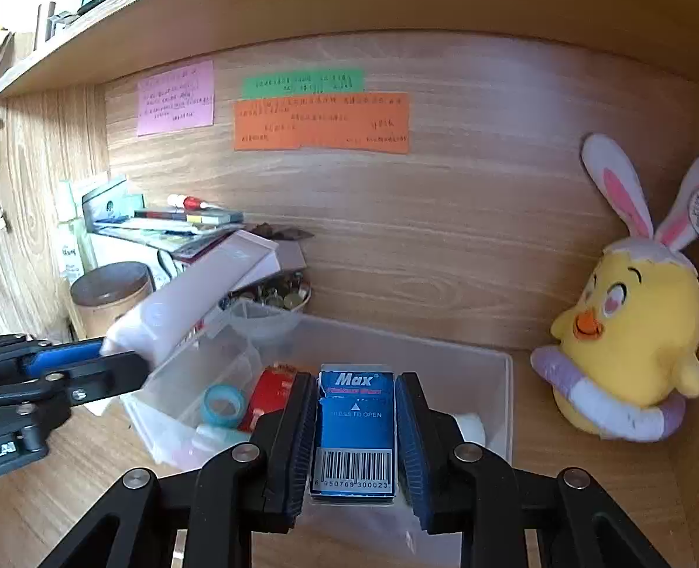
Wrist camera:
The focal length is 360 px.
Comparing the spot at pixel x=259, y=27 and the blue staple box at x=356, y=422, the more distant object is the spot at pixel x=259, y=27.
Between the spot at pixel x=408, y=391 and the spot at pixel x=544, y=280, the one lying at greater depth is the spot at pixel x=544, y=280.
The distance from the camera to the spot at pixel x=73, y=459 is 0.230 meters.
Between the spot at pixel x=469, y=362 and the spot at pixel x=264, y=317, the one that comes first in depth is the spot at pixel x=469, y=362.
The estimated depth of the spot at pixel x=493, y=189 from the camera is 0.339 meters.
